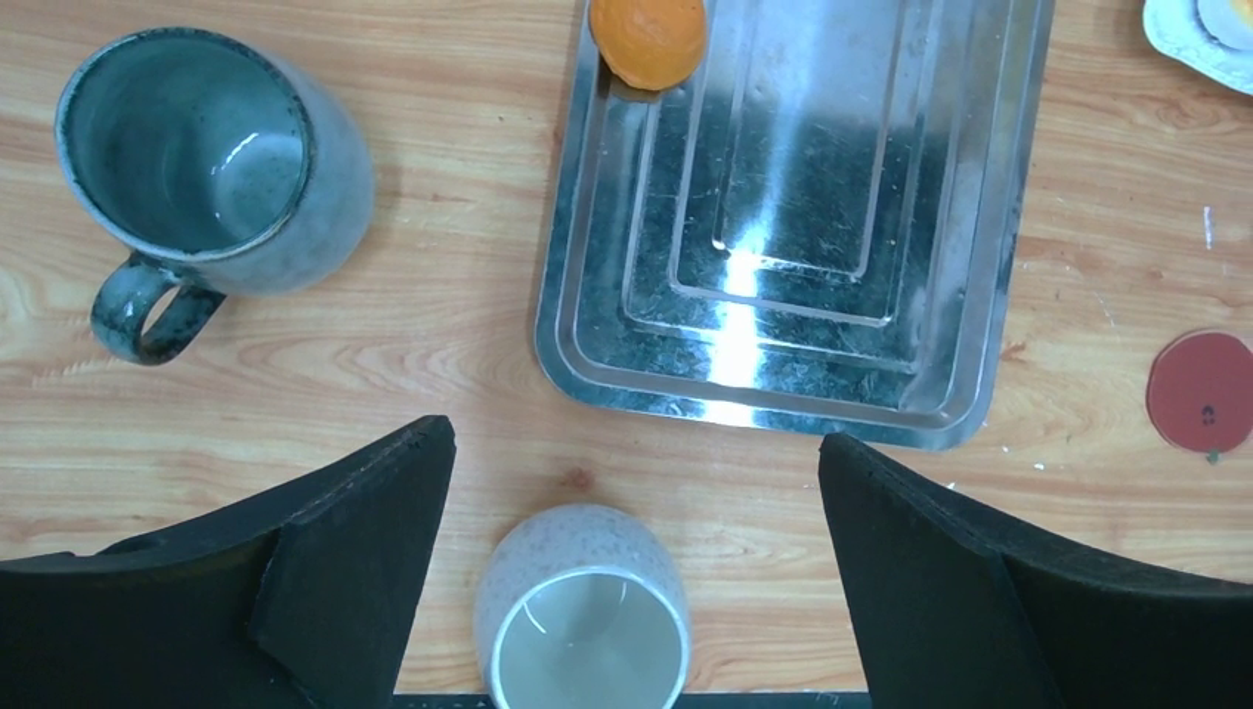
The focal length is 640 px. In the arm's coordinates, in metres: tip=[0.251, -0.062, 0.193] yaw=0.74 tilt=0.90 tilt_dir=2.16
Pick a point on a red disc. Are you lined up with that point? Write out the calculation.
Red disc: pixel (1203, 368)
Spot straight below the gripper: (576, 402)
Error right in the image ≈ 0.395 m
Error up in the image ≈ 0.022 m
Image right, in the arm's axes = (cos(yaw), sin(yaw)) = (cos(0.74), sin(0.74)) = (0.738, 0.674)
Image up, in the arm's axes = (-sin(yaw), cos(yaw)) = (-0.674, 0.738)
Move = error right × image right + error up × image up = 0.395 × (0.738, 0.674) + 0.022 × (-0.674, 0.738) = (0.277, 0.282) m
New position = tip + move = (0.251, -0.062) + (0.277, 0.282) = (0.528, 0.220) m
Distance to move = √(0.277² + 0.282²) = 0.395 m
Lined up (within 0.02 m)? 0.395 ≥ 0.02, so no
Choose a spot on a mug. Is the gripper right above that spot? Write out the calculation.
Mug: pixel (581, 604)
Spot straight below the gripper: (576, 402)
Error right in the image ≈ 0.005 m
Error up in the image ≈ -0.106 m
Image right, in the arm's axes = (cos(yaw), sin(yaw)) = (cos(0.74), sin(0.74)) = (0.738, 0.674)
Image up, in the arm's axes = (-sin(yaw), cos(yaw)) = (-0.674, 0.738)
Move = error right × image right + error up × image up = 0.005 × (0.738, 0.674) + (-0.106) × (-0.674, 0.738) = (0.075, -0.075) m
New position = tip + move = (0.251, -0.062) + (0.075, -0.075) = (0.326, -0.137) m
Distance to move = √(0.075² + (-0.075)²) = 0.106 m
Lined up (within 0.02 m)? 0.106 ≥ 0.02, so no
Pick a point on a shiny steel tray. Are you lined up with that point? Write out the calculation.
Shiny steel tray: pixel (789, 200)
Spot straight below the gripper: (576, 402)
Error right in the image ≈ 0.114 m
Error up in the image ≈ 0.110 m
Image right, in the arm's axes = (cos(yaw), sin(yaw)) = (cos(0.74), sin(0.74)) = (0.738, 0.674)
Image up, in the arm's axes = (-sin(yaw), cos(yaw)) = (-0.674, 0.738)
Move = error right × image right + error up × image up = 0.114 × (0.738, 0.674) + 0.110 × (-0.674, 0.738) = (0.010, 0.158) m
New position = tip + move = (0.251, -0.062) + (0.010, 0.158) = (0.261, 0.096) m
Distance to move = √(0.010² + 0.158²) = 0.158 m
Lined up (within 0.02 m)? 0.158 ≥ 0.02, so no
